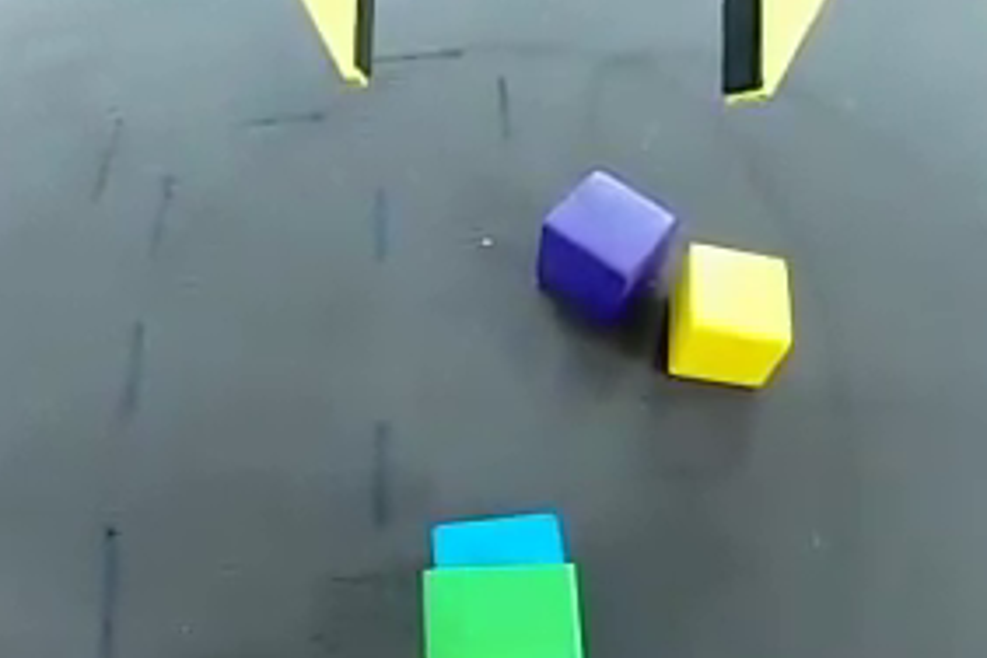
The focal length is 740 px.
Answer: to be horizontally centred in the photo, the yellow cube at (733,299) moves left.
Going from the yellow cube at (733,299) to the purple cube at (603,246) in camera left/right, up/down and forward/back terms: 1.4 in left, 0.6 in up and 0.2 in forward.
